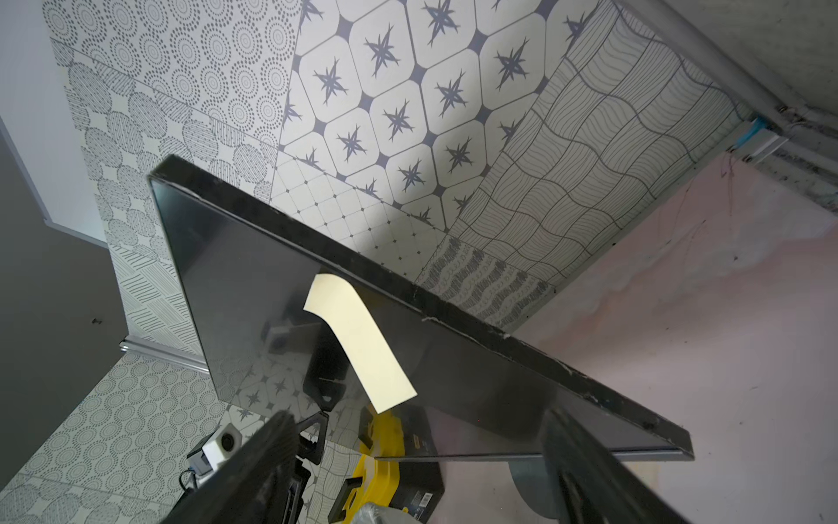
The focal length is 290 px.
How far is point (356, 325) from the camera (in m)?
0.157
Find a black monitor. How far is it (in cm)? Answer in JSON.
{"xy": [248, 257], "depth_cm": 15.5}
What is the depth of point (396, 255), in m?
0.633
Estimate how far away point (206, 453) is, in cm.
35.5
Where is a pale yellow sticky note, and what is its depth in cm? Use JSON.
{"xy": [333, 301], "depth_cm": 16.2}
